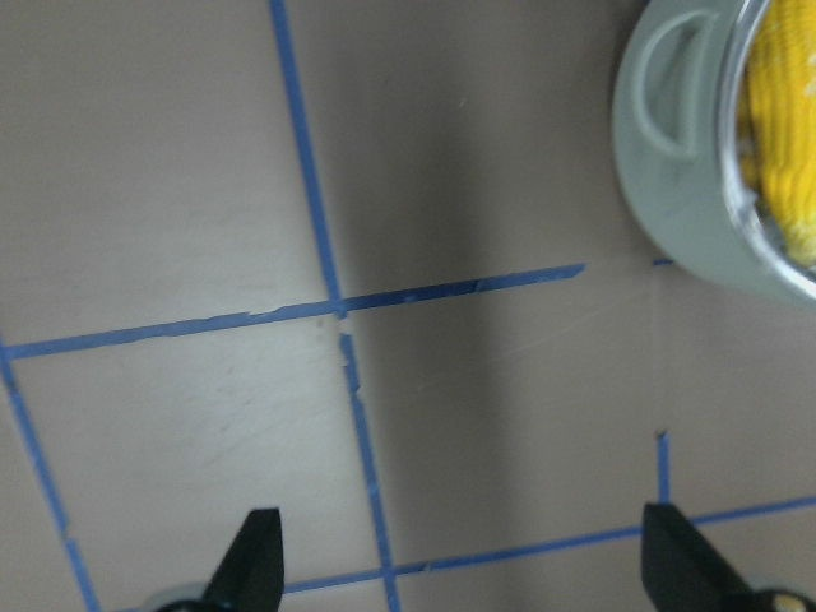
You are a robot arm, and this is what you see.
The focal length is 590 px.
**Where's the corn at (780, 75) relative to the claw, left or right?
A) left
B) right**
B

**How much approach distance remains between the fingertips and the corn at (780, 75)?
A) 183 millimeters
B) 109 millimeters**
A

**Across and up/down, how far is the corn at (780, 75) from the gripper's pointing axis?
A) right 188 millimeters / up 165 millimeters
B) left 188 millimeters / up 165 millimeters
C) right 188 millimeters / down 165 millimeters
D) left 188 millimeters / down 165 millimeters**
A

